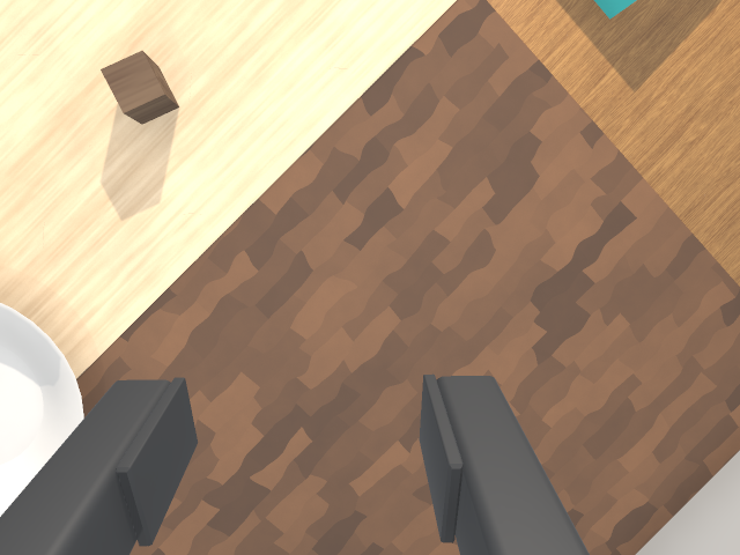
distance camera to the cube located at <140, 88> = 28.9 cm.
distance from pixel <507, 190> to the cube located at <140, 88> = 30.0 cm.
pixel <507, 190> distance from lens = 36.8 cm.
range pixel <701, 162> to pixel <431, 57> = 127.9 cm.
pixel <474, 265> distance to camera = 37.2 cm.
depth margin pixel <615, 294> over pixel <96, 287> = 6.2 cm.
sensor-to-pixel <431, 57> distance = 34.6 cm.
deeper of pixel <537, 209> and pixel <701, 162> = Pixel <701, 162>.
